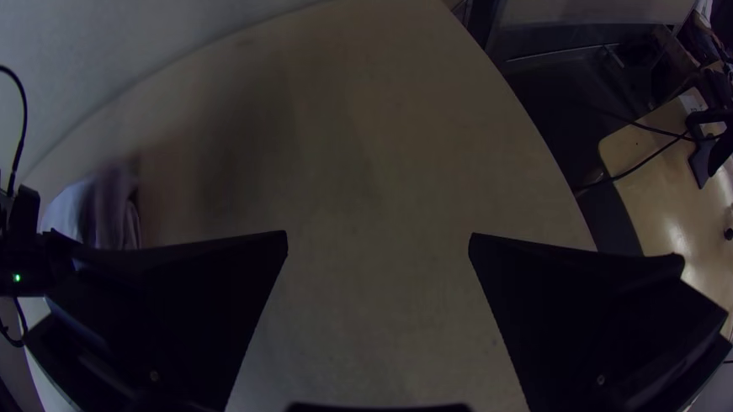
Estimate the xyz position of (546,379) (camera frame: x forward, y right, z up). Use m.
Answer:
(0.058, 0.048, -0.051)

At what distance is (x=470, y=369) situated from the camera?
0.727ft

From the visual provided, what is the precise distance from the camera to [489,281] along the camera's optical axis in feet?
0.302

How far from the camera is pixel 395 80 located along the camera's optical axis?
31.3 cm

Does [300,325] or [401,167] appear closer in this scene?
[300,325]

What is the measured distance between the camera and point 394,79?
0.314 m

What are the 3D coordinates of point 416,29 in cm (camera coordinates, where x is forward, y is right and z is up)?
(33.8, 6.7, 23.9)

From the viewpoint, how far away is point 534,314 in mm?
66

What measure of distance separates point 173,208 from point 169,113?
153 mm

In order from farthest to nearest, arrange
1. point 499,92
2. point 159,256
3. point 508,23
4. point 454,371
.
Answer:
1. point 508,23
2. point 499,92
3. point 454,371
4. point 159,256

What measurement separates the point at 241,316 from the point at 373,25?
15.46 inches

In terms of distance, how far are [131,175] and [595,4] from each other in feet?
3.635

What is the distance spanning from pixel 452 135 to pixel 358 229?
137mm

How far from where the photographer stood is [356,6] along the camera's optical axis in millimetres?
362

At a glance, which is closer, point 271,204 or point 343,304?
point 343,304

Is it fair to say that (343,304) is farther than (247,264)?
Yes

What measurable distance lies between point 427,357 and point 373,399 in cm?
6.4

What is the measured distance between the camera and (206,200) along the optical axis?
28.6cm

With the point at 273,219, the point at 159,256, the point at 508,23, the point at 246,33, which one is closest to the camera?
the point at 159,256

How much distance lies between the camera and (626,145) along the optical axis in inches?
14.89

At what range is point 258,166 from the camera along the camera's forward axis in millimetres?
294

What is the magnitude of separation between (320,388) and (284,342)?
5.4 cm

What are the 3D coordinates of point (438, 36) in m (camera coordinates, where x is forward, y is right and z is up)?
(0.331, 0.096, 0.225)
